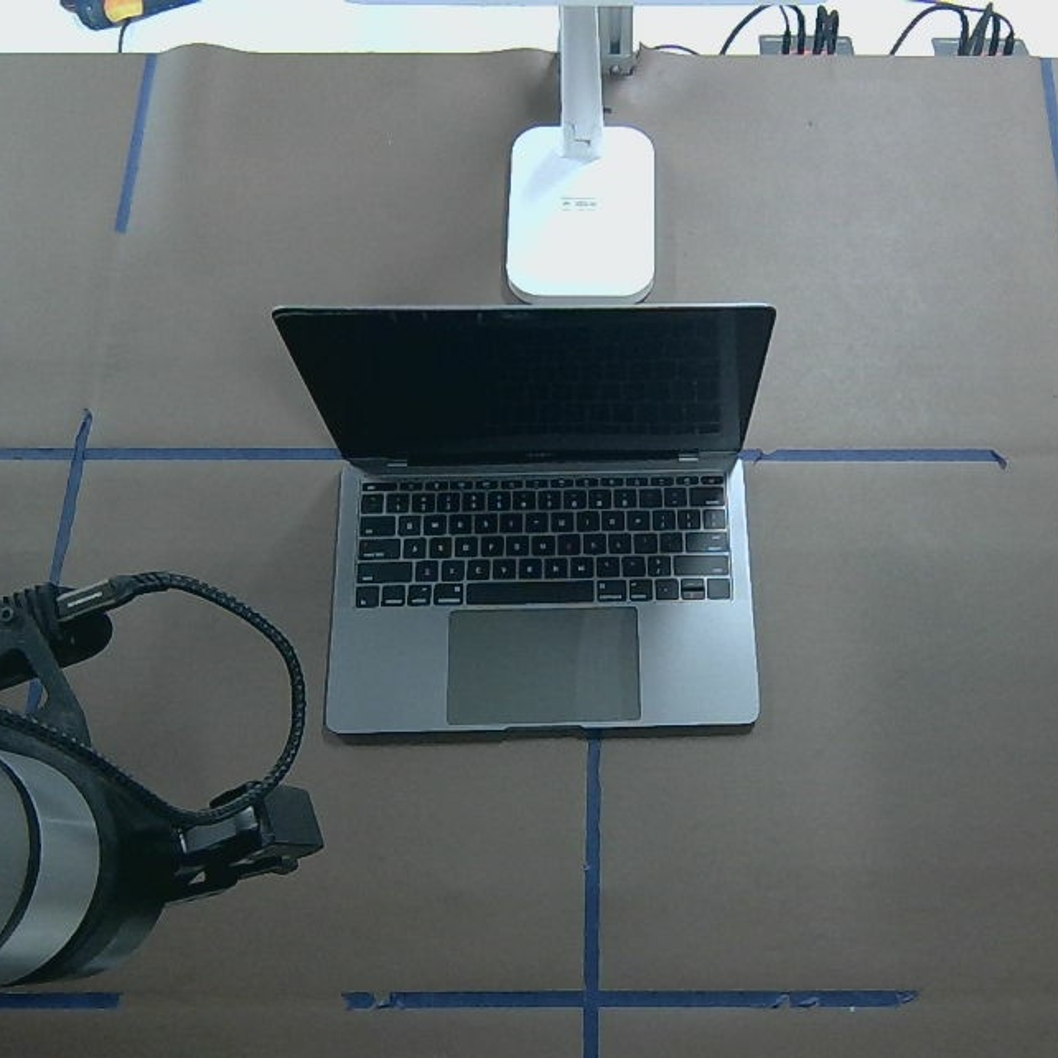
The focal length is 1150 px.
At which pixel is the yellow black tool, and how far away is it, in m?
(101, 15), 1.191 m
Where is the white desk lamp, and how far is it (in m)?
(580, 191), 0.961 m
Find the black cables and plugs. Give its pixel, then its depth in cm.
(983, 33), 113.3 cm
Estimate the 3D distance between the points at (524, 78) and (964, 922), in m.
0.79
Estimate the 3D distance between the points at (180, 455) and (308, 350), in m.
0.13
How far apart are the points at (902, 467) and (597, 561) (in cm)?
25.1
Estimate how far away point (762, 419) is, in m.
0.91
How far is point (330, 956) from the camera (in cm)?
76.4
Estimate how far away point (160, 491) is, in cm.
88.6
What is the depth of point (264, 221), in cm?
97.4
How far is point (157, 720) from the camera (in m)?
0.82
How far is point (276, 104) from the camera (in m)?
1.02
